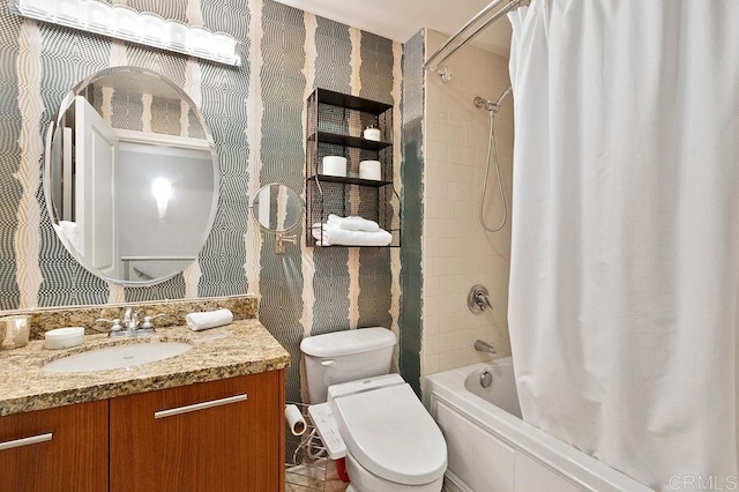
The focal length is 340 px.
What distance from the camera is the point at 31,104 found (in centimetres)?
124

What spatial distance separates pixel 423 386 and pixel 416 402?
0.85 feet

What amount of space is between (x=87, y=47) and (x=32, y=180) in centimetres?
55

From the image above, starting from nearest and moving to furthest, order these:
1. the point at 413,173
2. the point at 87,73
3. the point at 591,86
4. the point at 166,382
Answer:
the point at 166,382
the point at 591,86
the point at 87,73
the point at 413,173

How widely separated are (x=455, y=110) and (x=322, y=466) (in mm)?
2008

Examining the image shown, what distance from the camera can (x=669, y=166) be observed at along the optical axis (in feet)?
3.14

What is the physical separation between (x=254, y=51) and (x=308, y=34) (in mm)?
306

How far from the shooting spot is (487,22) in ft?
4.41

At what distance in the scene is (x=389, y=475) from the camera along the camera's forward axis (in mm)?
1188

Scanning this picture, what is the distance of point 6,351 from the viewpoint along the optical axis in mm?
1100

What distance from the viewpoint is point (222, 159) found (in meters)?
1.54

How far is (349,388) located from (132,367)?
90 cm

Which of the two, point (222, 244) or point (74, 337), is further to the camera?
point (222, 244)

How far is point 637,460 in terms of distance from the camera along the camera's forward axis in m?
1.02

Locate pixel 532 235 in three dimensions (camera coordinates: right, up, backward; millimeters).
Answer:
(629, 42, -1311)

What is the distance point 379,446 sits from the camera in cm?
130

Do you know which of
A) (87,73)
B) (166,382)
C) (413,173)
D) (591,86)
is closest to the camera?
(166,382)

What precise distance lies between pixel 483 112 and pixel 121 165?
1867 mm

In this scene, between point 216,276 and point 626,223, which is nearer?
point 626,223

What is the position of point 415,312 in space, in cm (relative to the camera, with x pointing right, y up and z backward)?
(25, -37, -190)

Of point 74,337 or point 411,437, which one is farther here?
point 411,437

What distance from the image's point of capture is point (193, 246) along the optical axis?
4.87 feet

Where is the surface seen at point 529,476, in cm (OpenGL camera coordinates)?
(58, -84, -124)
